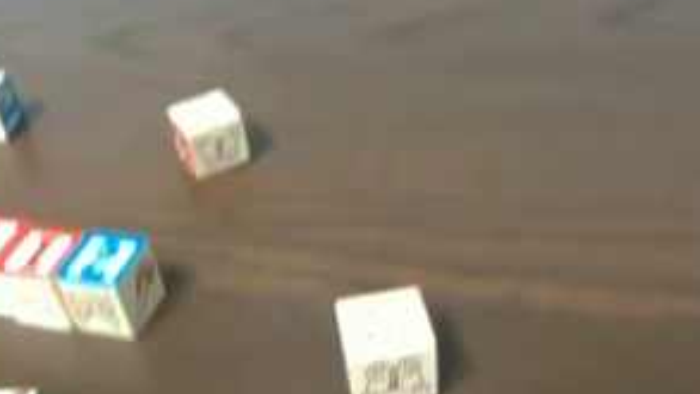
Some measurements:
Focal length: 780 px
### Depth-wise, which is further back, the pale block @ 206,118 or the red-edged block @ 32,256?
Looks like the pale block.

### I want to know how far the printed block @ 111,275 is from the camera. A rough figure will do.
About 30 centimeters.

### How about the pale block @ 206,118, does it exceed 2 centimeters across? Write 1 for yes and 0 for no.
1

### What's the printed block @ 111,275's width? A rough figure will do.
Around 4 centimeters, I'd say.

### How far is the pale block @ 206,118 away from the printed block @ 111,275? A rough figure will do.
I get 12 centimeters.

